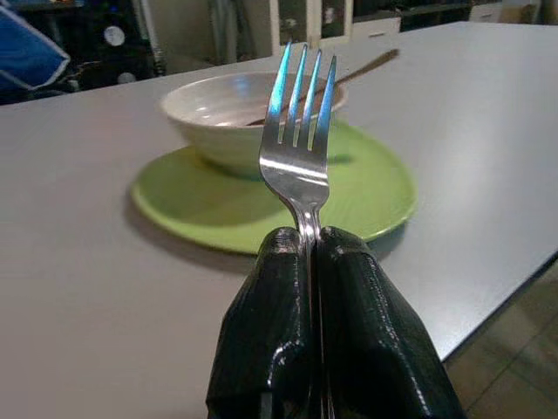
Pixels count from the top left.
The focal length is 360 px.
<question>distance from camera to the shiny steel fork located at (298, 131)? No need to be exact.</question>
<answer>about 138 millimetres</answer>
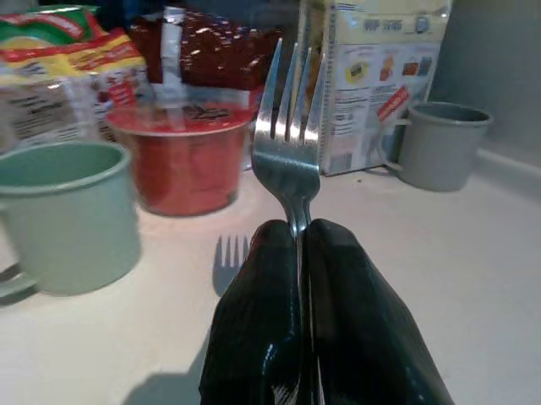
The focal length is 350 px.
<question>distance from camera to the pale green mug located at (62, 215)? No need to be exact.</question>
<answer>about 197 millimetres</answer>
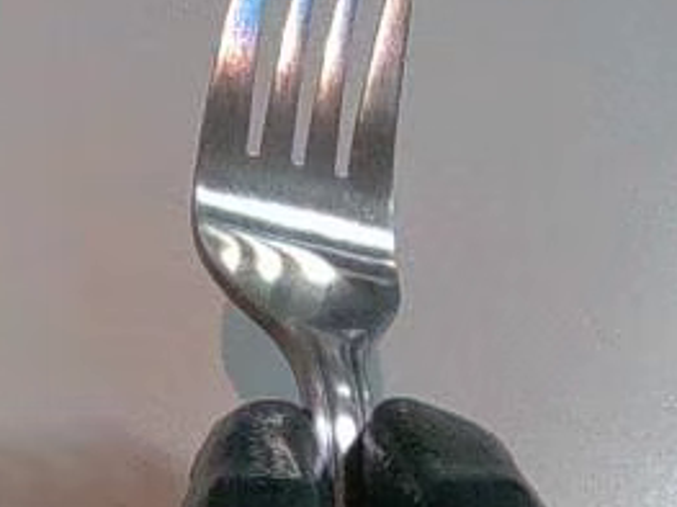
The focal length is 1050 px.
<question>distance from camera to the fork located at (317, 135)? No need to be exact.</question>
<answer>about 140 millimetres</answer>
